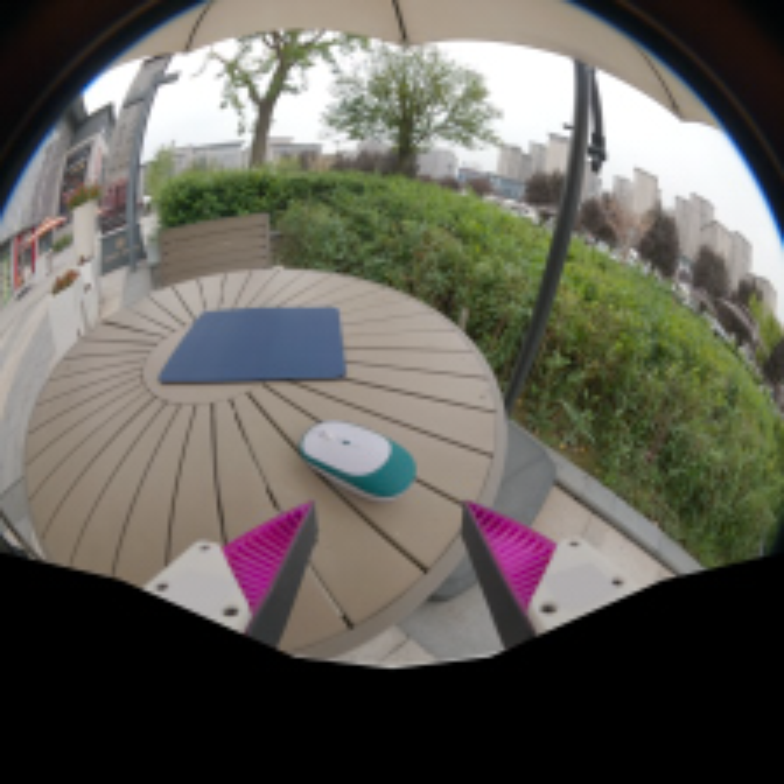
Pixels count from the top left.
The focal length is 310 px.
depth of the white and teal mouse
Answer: About 24.5 cm.
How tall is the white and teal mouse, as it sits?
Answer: About 2.9 cm.
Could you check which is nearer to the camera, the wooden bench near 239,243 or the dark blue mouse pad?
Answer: The dark blue mouse pad.
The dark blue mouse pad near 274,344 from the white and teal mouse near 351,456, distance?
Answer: About 23.8 cm.
